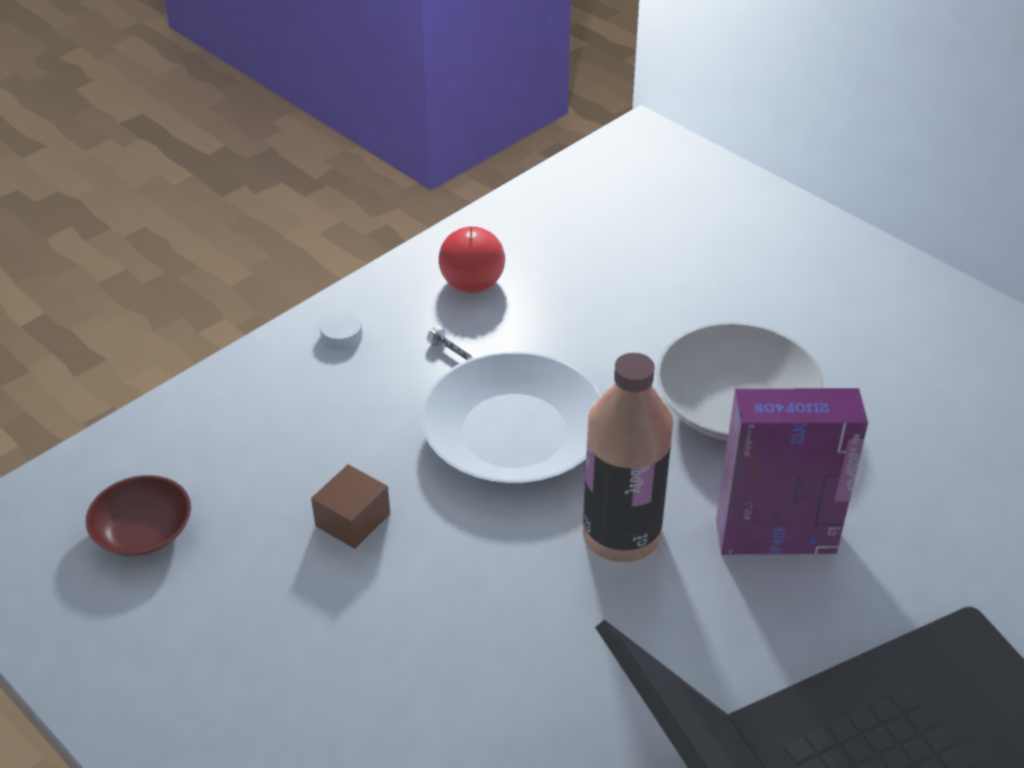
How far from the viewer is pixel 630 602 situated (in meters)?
1.143

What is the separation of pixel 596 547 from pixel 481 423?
17.6 centimetres

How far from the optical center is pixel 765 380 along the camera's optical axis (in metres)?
1.320

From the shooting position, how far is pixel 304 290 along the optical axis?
2411 mm

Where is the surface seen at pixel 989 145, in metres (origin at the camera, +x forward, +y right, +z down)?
(1.344, 0.448, -0.224)

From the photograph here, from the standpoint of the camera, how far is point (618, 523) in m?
1.140

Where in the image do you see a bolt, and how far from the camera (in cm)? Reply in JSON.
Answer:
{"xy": [440, 338], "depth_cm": 135.3}

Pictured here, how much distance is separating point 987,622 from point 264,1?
6.610 ft

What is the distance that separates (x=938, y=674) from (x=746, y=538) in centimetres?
18.2

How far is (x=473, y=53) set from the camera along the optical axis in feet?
8.218

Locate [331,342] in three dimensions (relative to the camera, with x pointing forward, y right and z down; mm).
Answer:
(1355, -171, -39)

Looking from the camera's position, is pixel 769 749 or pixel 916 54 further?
pixel 916 54

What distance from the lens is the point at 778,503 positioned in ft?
3.719

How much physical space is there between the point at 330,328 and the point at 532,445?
23.9 centimetres

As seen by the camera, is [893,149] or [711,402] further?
[893,149]

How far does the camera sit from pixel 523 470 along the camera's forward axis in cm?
123.7

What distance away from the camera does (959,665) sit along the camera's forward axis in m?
1.084

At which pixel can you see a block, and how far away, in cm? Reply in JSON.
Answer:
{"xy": [351, 506], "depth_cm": 117.0}
